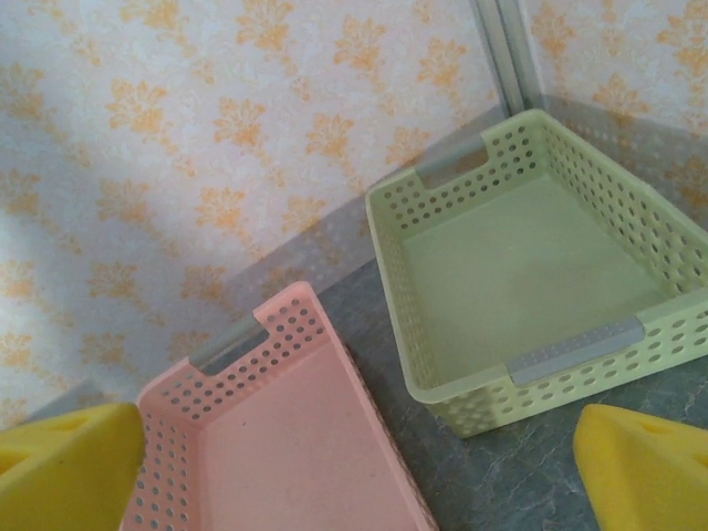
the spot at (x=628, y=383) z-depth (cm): 30.5
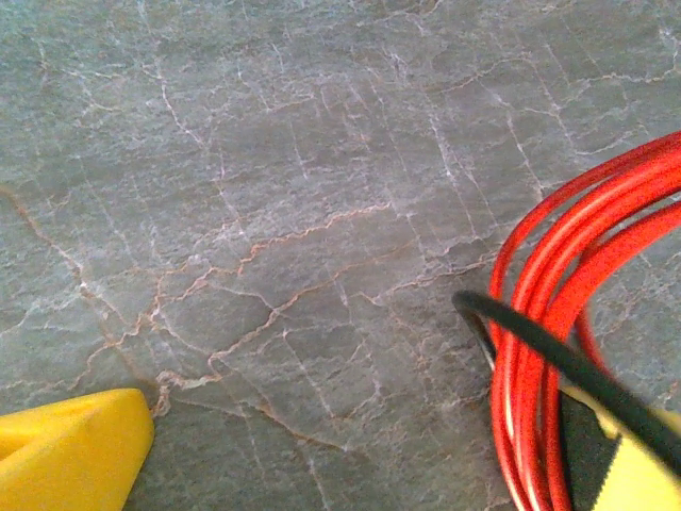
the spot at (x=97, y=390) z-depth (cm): 9.4
